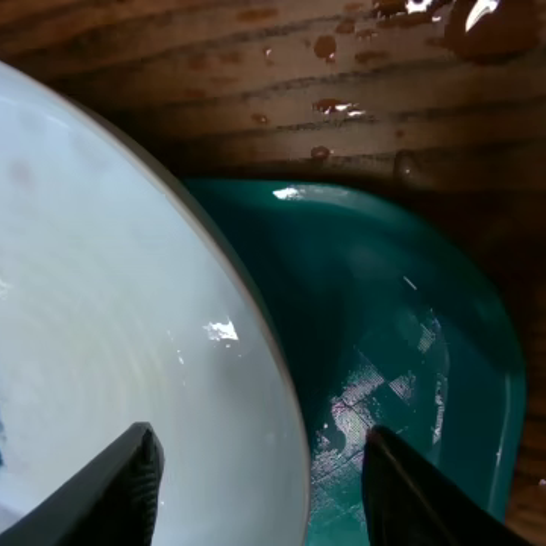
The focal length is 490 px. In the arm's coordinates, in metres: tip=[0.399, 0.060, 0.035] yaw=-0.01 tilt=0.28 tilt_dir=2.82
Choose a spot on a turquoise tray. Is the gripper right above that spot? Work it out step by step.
Turquoise tray: pixel (389, 316)
Going straight down, the gripper lands at: (297, 352)
Offset right in the picture ≈ 0.022 m
Offset up in the picture ≈ 0.013 m
Picture right, in the arm's axes = (cos(yaw), sin(yaw)) = (cos(-0.01), sin(-0.01)) = (1.000, -0.010)
Picture up, in the arm's axes = (-sin(yaw), cos(yaw)) = (0.010, 1.000)
Move = offset right × picture right + offset up × picture up = 0.022 × (1.000, -0.010) + 0.013 × (0.010, 1.000) = (0.022, 0.013) m
New position = tip + move = (0.399, 0.060) + (0.022, 0.013) = (0.421, 0.073) m
Length of the move = √(0.022² + 0.013²) = 0.026 m
Lined up (within 0.02 m)? 0.026 ≥ 0.02, so no
